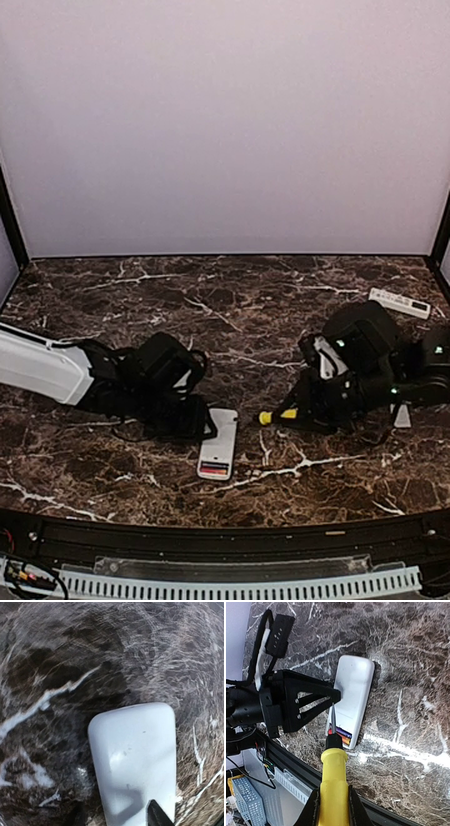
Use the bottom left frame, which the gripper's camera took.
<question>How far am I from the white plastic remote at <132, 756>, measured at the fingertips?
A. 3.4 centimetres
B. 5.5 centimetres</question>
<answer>A</answer>
